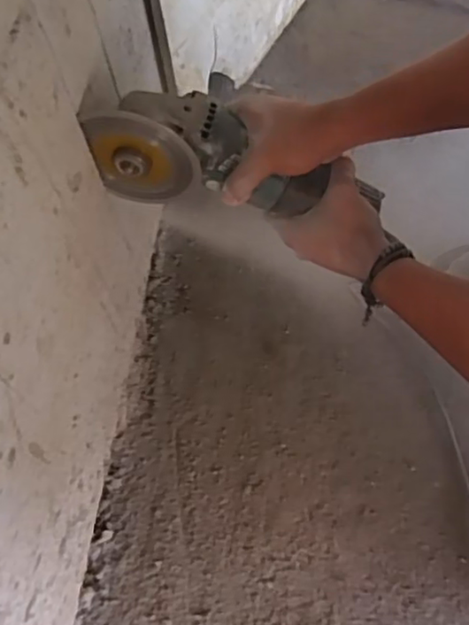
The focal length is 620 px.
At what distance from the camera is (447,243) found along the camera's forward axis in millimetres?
710

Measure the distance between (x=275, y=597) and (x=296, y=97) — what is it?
607 mm

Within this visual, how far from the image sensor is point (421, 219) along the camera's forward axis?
0.718 m

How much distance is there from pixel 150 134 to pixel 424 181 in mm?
393

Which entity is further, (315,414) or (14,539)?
(315,414)

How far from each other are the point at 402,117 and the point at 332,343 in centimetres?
27.3

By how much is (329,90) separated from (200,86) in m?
0.211

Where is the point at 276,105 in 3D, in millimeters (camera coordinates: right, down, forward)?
(35, -169, 488)

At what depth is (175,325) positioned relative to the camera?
669 millimetres

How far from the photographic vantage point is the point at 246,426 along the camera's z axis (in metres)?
0.618

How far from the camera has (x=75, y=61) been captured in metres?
0.433

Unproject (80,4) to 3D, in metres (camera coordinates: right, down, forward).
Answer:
(-0.107, -0.217, 0.433)

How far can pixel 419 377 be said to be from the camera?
624 mm

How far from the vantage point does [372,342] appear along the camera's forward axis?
644 mm

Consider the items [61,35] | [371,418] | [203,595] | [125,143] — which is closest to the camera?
[61,35]

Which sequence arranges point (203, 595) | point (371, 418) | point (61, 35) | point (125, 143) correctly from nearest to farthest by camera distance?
point (61, 35) < point (125, 143) < point (203, 595) < point (371, 418)

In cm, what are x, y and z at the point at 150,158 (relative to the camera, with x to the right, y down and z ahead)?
(-6.3, -12.0, 48.2)

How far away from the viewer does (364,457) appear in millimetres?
595

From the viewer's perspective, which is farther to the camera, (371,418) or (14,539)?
(371,418)

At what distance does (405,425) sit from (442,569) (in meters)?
0.129

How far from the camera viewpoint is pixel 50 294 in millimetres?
437

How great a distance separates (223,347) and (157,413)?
94mm
